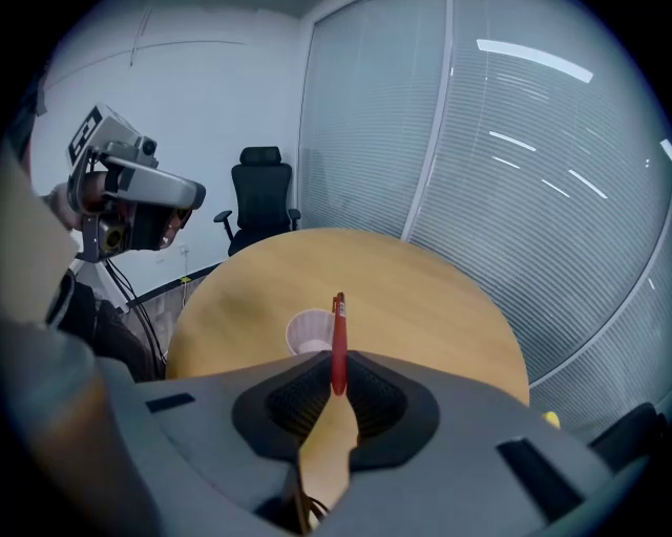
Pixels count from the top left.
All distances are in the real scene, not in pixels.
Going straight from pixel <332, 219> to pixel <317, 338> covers 104 cm.
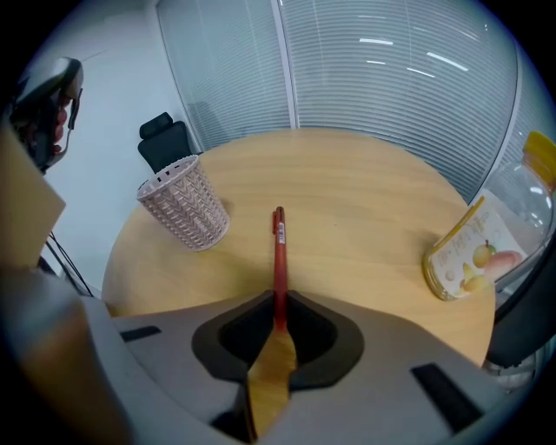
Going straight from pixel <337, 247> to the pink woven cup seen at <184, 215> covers 17 cm.
